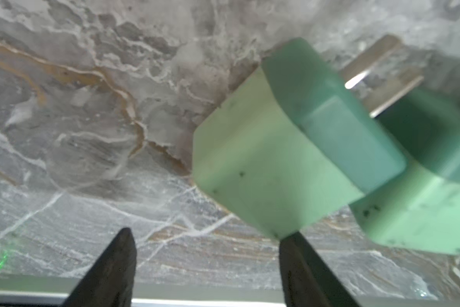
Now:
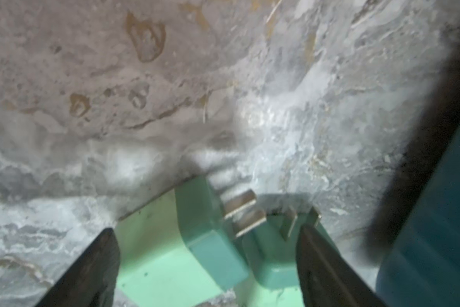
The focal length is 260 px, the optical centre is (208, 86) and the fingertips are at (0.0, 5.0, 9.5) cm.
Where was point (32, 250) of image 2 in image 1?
[129, 69]
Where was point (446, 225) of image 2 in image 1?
out of view
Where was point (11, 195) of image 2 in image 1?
out of view
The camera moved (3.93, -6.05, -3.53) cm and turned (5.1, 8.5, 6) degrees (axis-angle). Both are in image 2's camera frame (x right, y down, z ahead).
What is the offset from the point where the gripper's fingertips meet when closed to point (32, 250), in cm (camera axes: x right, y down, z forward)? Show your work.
Match in image 1: (129, 69)
Lens distortion: small
Without the rotation = (129, 69) rotated by (-5.1, -8.5, -6) degrees = (84, 103)
Shift in y = 103 - 250 = -147 px
Pixels from centre = 103 - 86 = 17 px
Depth = (focal length × move down - pixels from centre × move ahead) / shift = (260 × (-6.05) - 17 × (-3.53)) / (-147) = (-1573 - (-60.01)) / (-147) = -1512.99 / (-147) = 10.3 cm
Right of the camera ≈ -7.0 cm
Down from the camera ≈ 6.1 cm
From the fingertips = (right, down, depth) - fingertips = (-7.0, 6.1, 10.3) - (0.0, 5.0, 9.5) = (-7.0, 1.1, 0.8) cm
Would the fingertips close on that exact spot? no
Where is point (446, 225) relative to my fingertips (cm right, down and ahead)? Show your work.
Match in image 1: out of view, so can't triangulate
Depth by eye ≈ 11.9 cm
Right of the camera ≈ 10.9 cm
Down from the camera ≈ 6.0 cm
From the fingertips = (right, down, depth) - fingertips = (10.9, 6.0, 11.9) - (0.0, 5.0, 9.5) = (10.9, 1.0, 2.4) cm
Would the fingertips close on that exact spot? no
